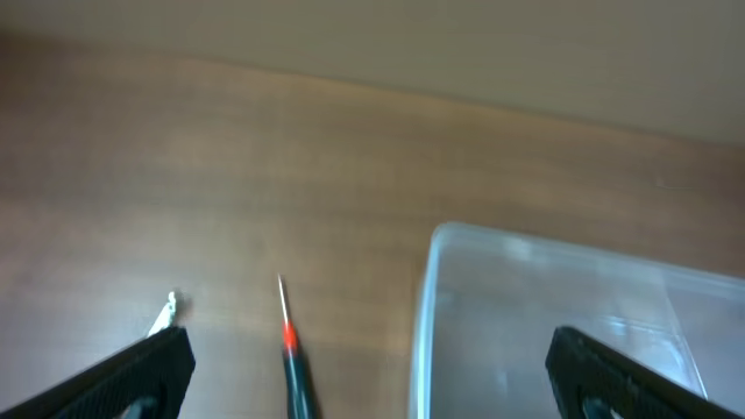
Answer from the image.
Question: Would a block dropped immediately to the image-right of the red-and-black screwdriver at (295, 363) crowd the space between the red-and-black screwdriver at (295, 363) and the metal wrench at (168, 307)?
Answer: no

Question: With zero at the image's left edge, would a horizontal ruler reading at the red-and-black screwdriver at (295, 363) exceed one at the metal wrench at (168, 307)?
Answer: yes

